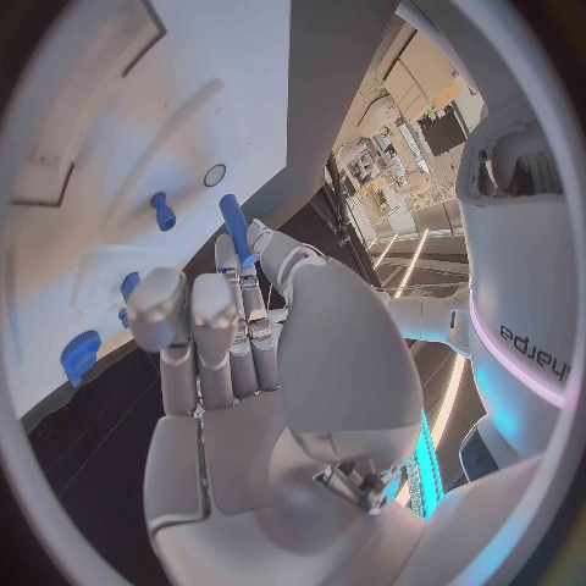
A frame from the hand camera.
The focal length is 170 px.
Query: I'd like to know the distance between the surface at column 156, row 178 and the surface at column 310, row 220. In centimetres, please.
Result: 62.5 centimeters
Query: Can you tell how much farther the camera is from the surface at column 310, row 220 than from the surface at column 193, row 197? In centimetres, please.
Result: 52.6 centimeters
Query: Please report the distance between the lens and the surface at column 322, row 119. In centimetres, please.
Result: 17.0 centimeters
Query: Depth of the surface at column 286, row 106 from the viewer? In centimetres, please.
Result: 11.4 centimeters
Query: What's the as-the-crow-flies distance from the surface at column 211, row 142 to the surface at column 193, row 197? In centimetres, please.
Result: 4.5 centimeters
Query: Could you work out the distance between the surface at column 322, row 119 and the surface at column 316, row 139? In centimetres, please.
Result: 4.3 centimeters
